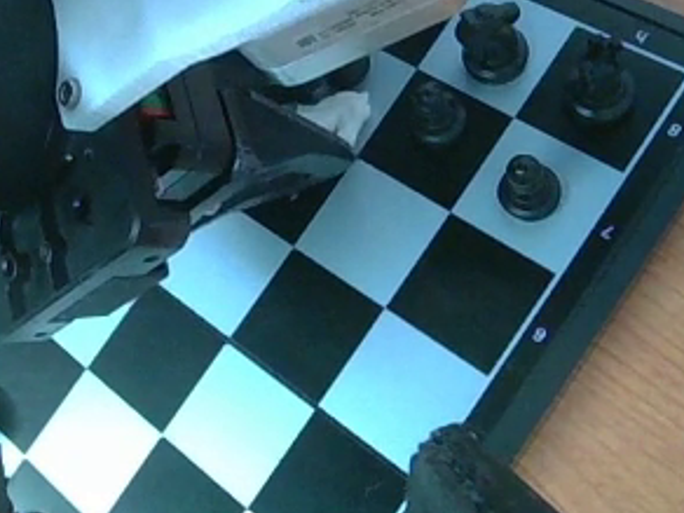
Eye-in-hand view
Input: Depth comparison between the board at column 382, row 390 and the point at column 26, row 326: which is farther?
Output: the board at column 382, row 390
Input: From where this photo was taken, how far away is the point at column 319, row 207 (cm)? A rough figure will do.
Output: 27 cm
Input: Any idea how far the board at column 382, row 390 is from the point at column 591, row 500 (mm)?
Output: 57 mm
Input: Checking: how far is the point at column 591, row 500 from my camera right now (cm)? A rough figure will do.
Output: 25 cm
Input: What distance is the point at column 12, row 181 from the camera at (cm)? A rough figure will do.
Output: 18 cm
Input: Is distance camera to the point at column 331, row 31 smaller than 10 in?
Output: yes
